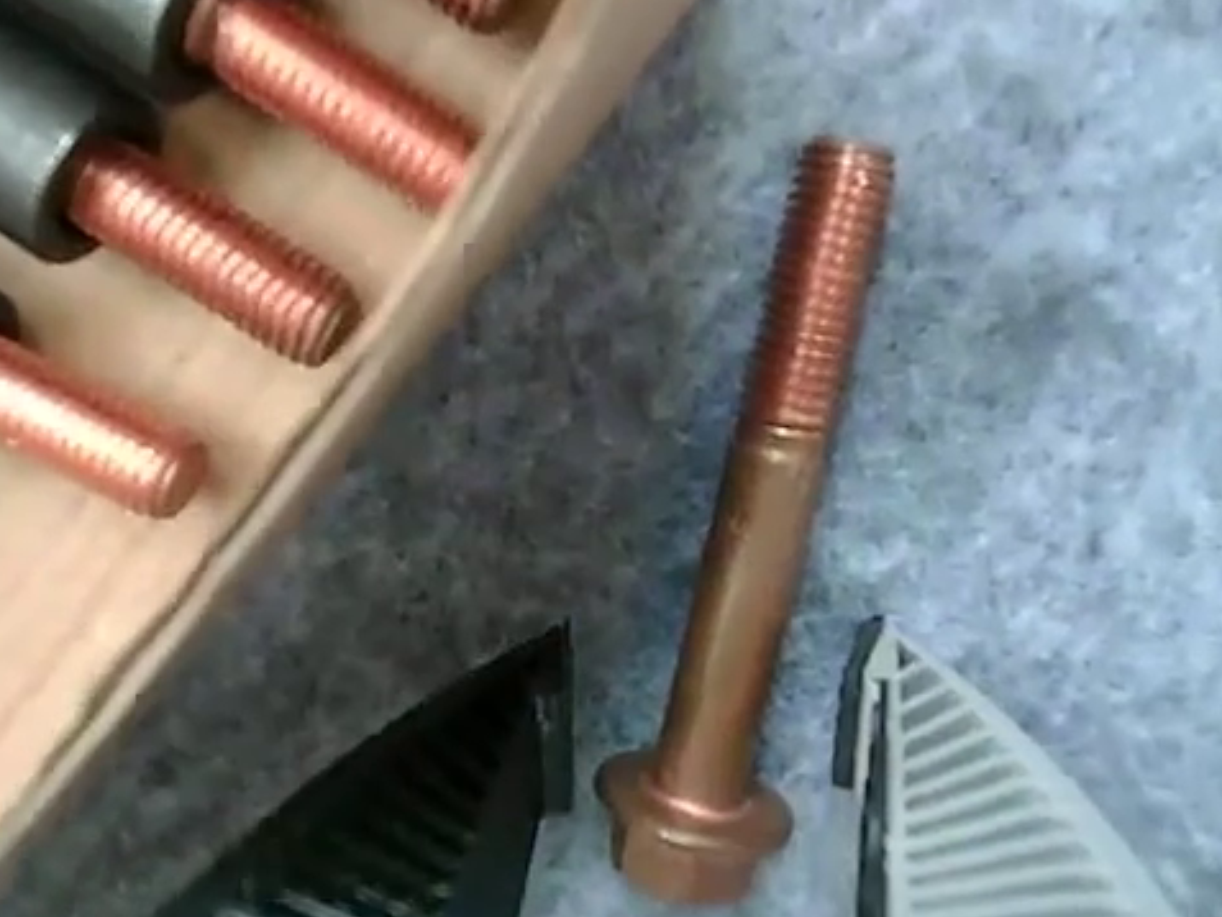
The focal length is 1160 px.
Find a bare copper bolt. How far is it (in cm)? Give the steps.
Position in the image: (692, 815)
Edge pixels: (678, 903), (789, 203)
Apparent span = √((789 - 678)² + (903 - 203)²) = 709 px
Real span ≈ 6.6 cm
Depth = focal length × real span / apparent span = 1160 × 6.6 / 709 = 10.8 cm
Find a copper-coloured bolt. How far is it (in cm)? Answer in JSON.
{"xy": [175, 231], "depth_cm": 10.1}
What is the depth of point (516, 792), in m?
0.11
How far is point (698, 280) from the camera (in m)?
0.10
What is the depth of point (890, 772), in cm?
9.9
